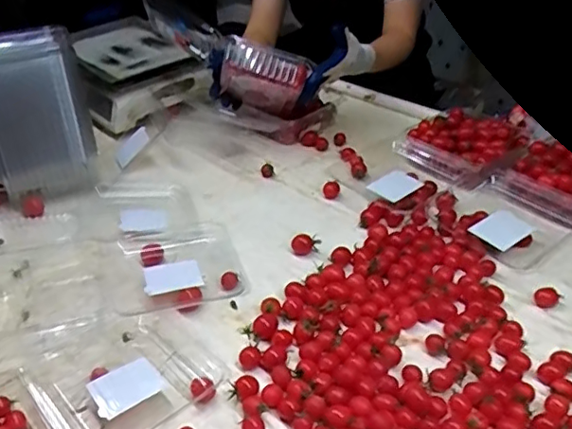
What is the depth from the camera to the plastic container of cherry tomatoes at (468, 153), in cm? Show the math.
Opposite edges: (404, 134), (516, 160)
Physical size across the view ≈ 19.6 cm
Apparent size = √((516 - 404)² + (160 - 134)²) = 115 px
Focal length ≈ 570 px
Distance from the camera = focal length · physical size / apparent size = 570 · 19.6 / 115 = 97.1 cm
